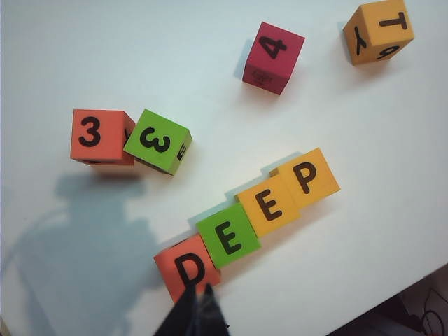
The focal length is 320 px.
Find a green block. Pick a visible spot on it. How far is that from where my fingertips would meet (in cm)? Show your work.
Where the fingertips would meet: at (198, 296), depth: about 9.5 cm
Green block: at (159, 141), depth: about 32.6 cm
Forward = object depth - fingertip depth = 32.6 - 9.5 = 23.1 cm
Right of the fingertips: about -6.3 cm
Down from the fingertips: about -6.6 cm
Straight-line distance = sqrt(forward^2 + right^2 + down^2) = sqrt(23.1^2 + (-6.3)^2 + (-6.6)^2) = 24.8 cm
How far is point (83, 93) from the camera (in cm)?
38.0
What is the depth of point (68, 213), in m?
0.36
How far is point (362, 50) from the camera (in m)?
0.37
